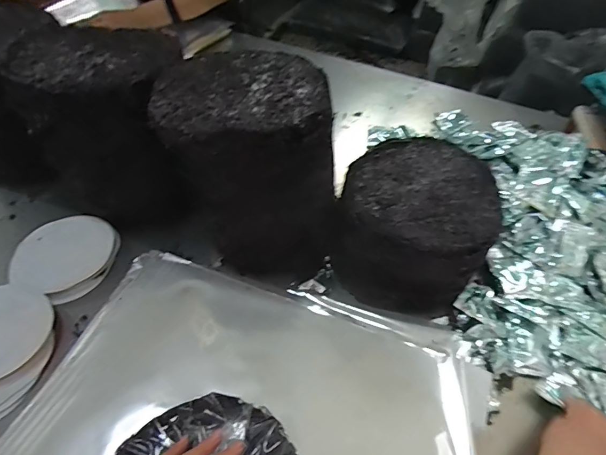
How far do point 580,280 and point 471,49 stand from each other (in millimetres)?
1410

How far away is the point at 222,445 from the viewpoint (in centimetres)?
40.6

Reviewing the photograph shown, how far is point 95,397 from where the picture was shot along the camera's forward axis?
472 millimetres

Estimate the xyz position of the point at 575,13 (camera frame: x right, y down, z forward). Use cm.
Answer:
(94.9, -74.5, 134.6)

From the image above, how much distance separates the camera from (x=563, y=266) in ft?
1.847

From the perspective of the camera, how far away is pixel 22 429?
441 millimetres

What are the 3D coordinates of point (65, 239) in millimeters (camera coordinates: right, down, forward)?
(-348, 18, 620)

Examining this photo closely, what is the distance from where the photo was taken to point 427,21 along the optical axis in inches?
92.55

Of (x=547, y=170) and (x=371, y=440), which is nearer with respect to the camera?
(x=371, y=440)

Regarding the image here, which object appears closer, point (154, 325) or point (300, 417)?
point (300, 417)

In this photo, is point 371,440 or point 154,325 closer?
point 371,440

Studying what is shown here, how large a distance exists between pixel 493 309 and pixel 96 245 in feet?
1.887

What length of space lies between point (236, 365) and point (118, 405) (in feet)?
0.440

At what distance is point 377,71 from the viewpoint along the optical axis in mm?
1222

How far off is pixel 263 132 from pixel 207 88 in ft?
0.368

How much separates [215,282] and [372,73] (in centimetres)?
92.2

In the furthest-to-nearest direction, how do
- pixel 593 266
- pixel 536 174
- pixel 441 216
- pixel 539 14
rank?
1. pixel 539 14
2. pixel 536 174
3. pixel 593 266
4. pixel 441 216

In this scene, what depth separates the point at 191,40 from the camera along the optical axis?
3.442 feet

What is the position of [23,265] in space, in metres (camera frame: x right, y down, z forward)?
(-0.395, 0.054, 0.600)

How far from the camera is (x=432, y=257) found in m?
0.464

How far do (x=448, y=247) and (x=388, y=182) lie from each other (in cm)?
12.8

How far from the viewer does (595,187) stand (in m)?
0.619

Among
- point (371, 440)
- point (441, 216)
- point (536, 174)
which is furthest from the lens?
point (536, 174)
